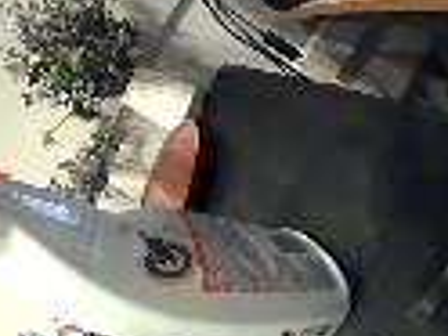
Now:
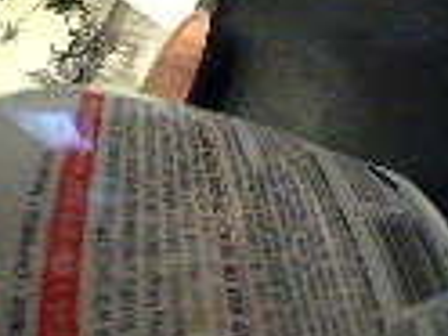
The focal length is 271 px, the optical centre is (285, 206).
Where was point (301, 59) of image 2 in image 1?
[257, 163]
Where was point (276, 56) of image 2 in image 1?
[243, 159]
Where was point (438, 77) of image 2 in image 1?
[320, 176]
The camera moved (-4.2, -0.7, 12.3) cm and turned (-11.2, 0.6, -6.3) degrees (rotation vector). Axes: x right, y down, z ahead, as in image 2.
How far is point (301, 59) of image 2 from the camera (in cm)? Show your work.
In image 1: (257, 163)
Lens distortion: too large to triangulate
Estimated depth: about 19.6 cm
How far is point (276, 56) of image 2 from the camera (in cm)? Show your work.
In image 1: (243, 159)
Lens distortion: too large to triangulate
Estimated depth: about 22.1 cm
